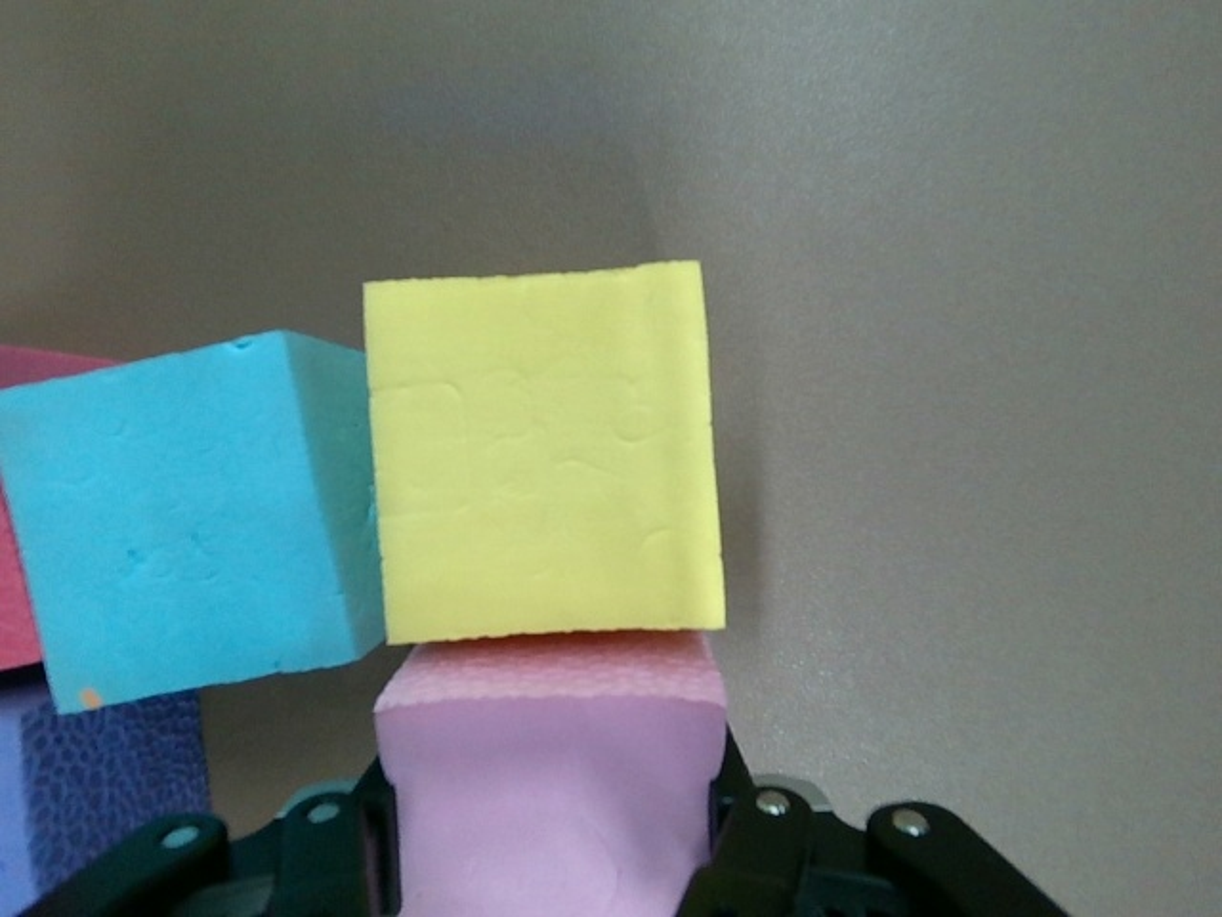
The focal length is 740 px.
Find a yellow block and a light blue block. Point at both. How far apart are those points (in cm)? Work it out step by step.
Yellow block: pixel (545, 459), depth ≈ 12.7 cm
Light blue block: pixel (193, 516), depth ≈ 13.1 cm
Difference across the image ≈ 6.4 cm
Depth difference = 13.1 - 12.7 = 0.4 cm
Distance = √(difference across the image² + depth difference²) = √(6.4² + 0.4²) = 6.4 cm
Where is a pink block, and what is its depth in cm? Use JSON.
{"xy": [550, 765], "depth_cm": 11.8}
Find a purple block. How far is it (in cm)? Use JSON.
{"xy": [77, 793], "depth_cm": 14.9}
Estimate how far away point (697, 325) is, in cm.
12.5
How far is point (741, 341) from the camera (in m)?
0.183
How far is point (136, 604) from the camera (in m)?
0.132
